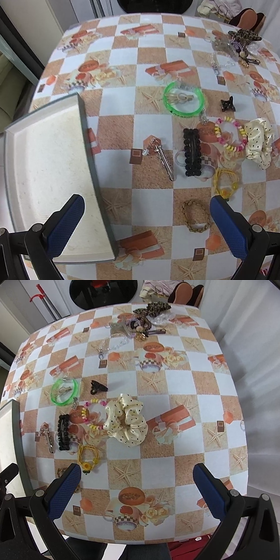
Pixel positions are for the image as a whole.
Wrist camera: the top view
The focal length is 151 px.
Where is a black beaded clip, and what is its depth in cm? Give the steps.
Position in the image: (191, 152)
Endpoints: (191, 128), (194, 176)
Size in pixels = sqrt((194 - 191)^2 + (176 - 128)^2) = 48 px
Real size: about 8.1 cm
Distance = focal length * real size / size in pixels = 151 * 8.1 / 48 = 25.5 cm
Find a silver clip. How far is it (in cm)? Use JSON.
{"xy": [164, 157], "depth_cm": 24.1}
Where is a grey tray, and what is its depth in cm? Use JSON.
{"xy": [52, 170], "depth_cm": 24.0}
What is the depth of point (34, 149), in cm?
25.0
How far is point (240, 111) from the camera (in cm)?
26.4
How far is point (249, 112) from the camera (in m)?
0.263
